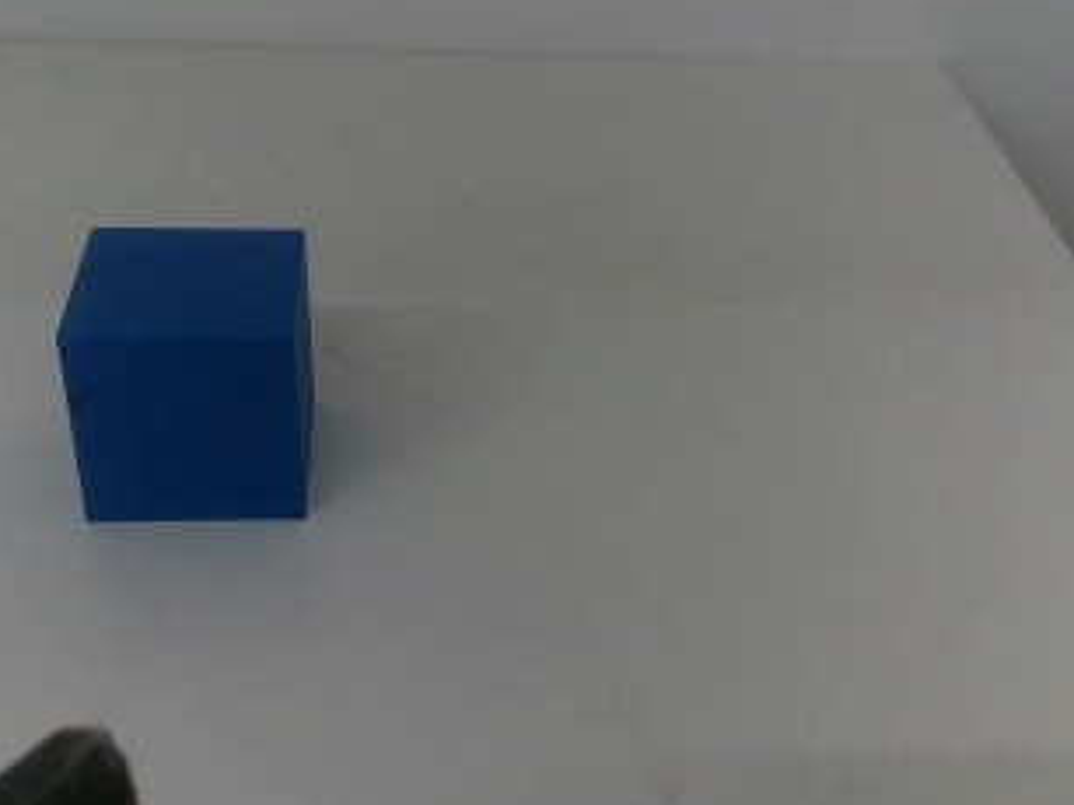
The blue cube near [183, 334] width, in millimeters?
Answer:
54 millimeters.
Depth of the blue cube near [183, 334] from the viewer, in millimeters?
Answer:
352 millimeters.
